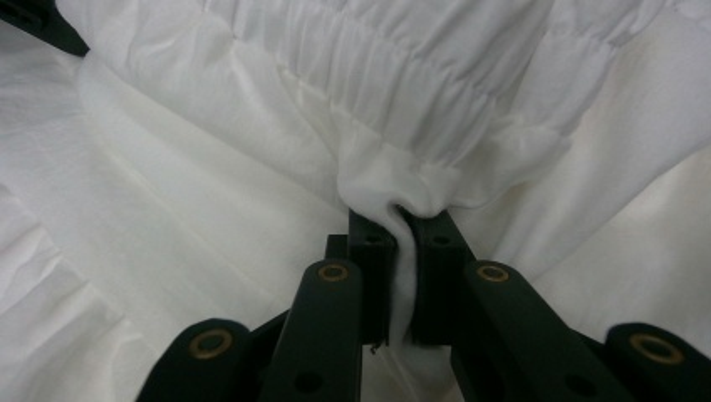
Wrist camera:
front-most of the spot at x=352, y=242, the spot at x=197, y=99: The spot at x=352, y=242.
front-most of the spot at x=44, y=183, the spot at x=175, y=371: The spot at x=175, y=371.
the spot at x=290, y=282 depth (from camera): 4.7 inches.
